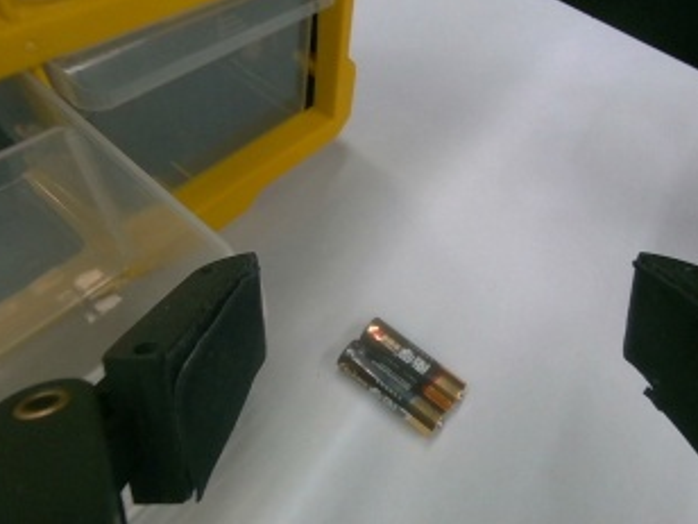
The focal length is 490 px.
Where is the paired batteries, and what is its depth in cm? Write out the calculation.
Location: (404, 373)
Endpoints: (357, 340), (449, 413)
Size in the image = sqrt((449 - 357)^2 + (413 - 340)^2) = 117 px
True size ≈ 4.9 cm
Distance from the camera = focal length * true size / size in the image = 490 * 4.9 / 117 = 20.5 cm
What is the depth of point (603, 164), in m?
0.325
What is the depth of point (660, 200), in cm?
31.5
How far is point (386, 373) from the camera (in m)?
0.204
